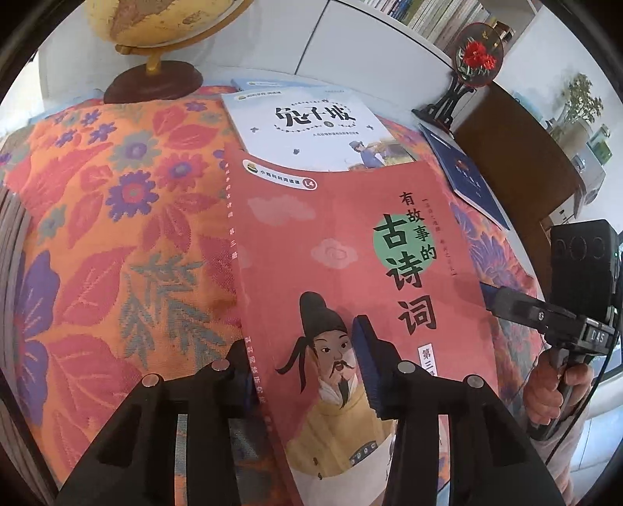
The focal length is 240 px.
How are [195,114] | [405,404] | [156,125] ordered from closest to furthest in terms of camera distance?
[405,404], [156,125], [195,114]

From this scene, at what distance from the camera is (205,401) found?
0.194 ft

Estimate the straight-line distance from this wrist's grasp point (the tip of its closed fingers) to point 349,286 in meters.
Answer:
0.033

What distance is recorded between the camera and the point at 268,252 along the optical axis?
118mm

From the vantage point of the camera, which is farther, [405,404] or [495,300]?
[495,300]

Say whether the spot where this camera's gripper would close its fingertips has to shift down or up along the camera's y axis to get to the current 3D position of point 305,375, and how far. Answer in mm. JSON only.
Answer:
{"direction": "down", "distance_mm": 23}

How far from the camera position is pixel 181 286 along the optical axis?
111 mm

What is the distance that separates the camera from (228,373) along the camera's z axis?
7.4 cm

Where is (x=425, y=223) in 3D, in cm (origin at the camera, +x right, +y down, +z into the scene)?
(8.6, -2.7, 16.1)

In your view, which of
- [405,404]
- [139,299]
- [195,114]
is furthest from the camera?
[195,114]

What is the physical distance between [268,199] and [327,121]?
0.459 feet

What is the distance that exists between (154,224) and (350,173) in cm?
14.5

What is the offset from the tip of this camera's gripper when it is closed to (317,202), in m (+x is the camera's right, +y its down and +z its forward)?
(0.006, -0.073, 0.027)

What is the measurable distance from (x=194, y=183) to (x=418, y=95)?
56.6cm

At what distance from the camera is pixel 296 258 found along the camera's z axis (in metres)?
0.130

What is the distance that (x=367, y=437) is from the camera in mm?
104

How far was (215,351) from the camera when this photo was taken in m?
0.103

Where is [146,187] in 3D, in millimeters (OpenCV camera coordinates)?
(-109, -48, 128)

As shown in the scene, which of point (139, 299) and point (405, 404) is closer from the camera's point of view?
point (405, 404)

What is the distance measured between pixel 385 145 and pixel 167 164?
0.674 ft

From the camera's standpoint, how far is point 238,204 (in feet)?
0.375

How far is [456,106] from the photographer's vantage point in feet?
1.539

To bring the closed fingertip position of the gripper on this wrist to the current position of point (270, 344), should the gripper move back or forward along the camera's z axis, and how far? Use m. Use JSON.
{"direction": "back", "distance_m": 0.028}

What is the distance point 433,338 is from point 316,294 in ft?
0.279

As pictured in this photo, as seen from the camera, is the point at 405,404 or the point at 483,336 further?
the point at 483,336

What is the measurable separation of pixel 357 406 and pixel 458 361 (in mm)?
79

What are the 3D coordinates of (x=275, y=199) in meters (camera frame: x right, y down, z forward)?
(-0.020, -0.035, 0.135)
